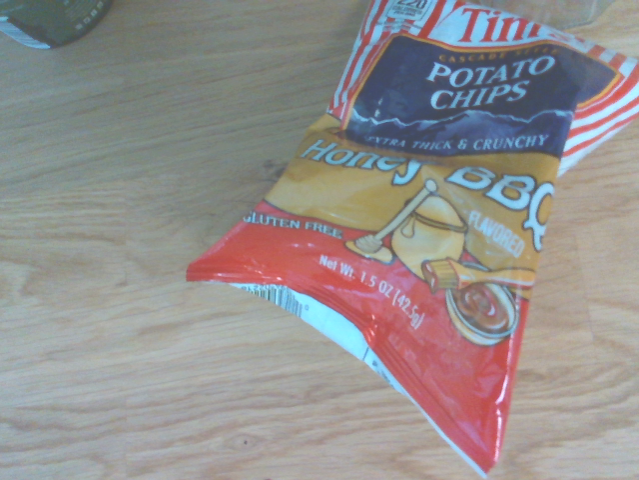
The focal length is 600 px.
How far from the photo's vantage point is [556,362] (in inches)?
9.67

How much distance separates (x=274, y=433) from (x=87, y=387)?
8.8cm

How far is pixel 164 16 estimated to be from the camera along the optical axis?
0.305 m

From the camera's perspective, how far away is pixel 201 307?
0.894ft

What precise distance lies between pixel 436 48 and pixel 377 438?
0.528 feet

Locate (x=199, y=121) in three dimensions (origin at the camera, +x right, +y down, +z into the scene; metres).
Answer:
(-0.058, -0.054, 0.289)

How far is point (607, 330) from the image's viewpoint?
24.4cm

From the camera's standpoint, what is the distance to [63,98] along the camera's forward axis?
0.305 metres

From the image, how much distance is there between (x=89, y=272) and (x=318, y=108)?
0.428ft

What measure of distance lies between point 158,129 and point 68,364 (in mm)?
116

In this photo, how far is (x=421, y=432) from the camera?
25.0cm

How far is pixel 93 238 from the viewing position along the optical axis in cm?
28.6

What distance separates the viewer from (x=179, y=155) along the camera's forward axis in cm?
28.7

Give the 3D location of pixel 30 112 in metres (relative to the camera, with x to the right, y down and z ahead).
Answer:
(-0.146, -0.061, 0.307)

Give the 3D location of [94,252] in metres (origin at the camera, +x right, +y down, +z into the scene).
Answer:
(-0.106, 0.008, 0.285)

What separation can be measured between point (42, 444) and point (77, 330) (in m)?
0.052

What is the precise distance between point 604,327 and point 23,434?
255mm

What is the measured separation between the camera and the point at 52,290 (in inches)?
11.23
